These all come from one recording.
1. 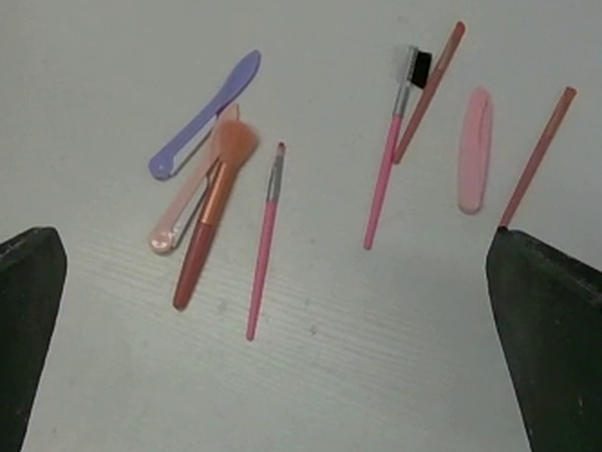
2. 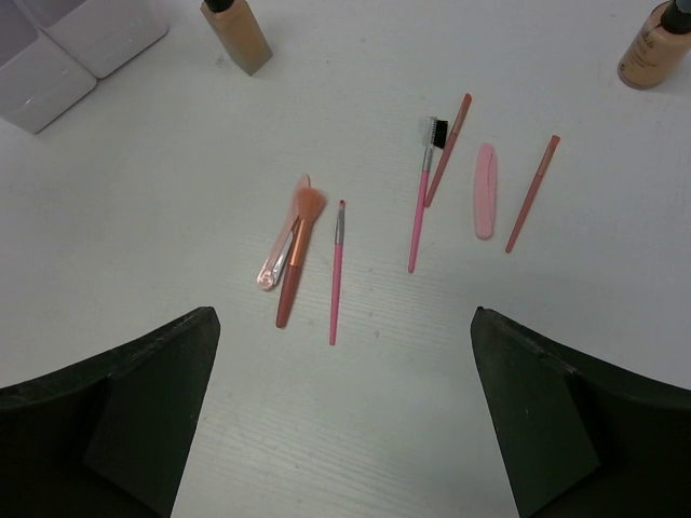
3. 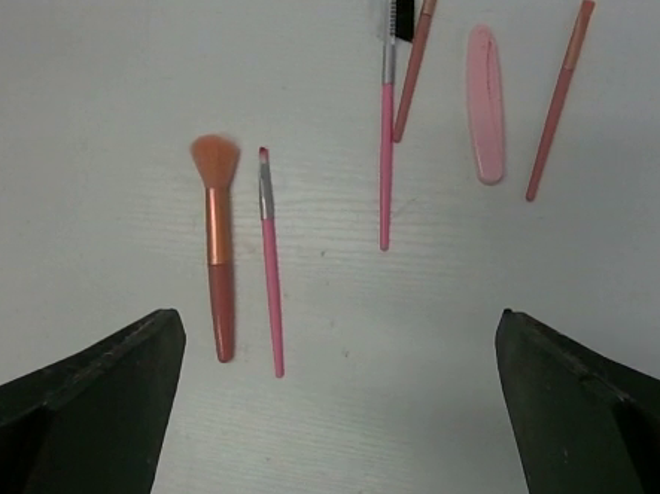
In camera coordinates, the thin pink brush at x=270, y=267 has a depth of 301 mm.
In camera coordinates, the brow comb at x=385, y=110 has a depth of 297 mm.
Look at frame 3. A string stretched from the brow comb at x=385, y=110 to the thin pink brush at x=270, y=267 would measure 99 mm.
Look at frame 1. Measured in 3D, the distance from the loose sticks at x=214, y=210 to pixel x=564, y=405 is 323 mm.
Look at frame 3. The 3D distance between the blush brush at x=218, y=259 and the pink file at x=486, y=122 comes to 151 mm.
